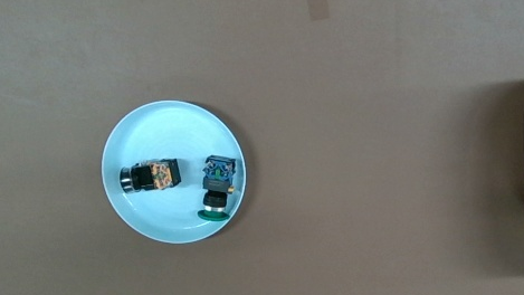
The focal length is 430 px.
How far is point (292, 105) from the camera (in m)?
0.545
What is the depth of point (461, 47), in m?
0.524
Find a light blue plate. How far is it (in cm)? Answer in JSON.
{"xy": [163, 130], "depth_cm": 55.6}
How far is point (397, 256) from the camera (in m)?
0.569
